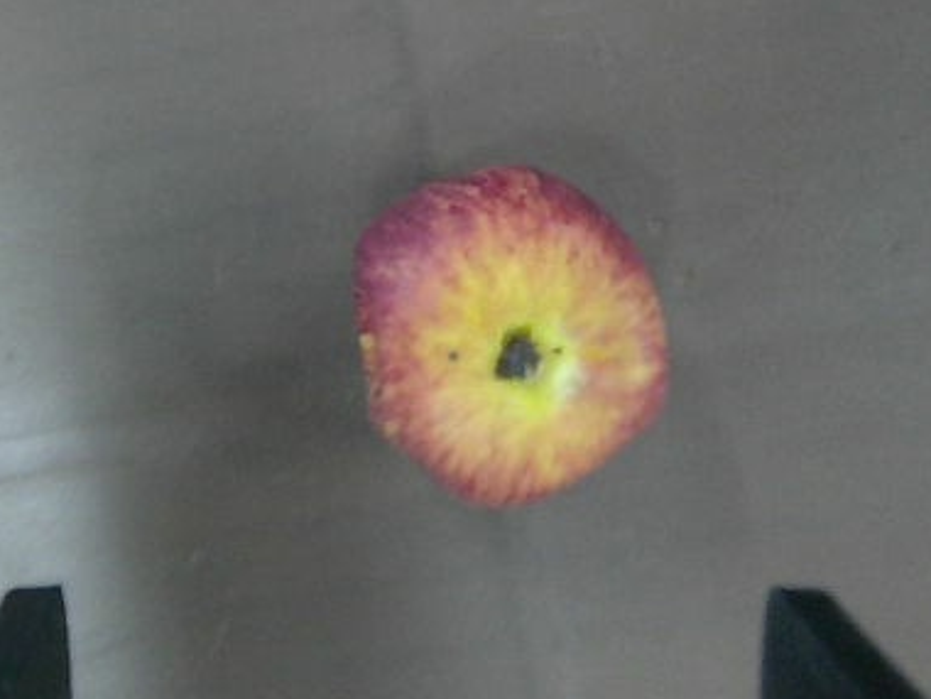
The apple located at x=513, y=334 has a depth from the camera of 26 cm.
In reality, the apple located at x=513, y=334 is 7 cm wide.
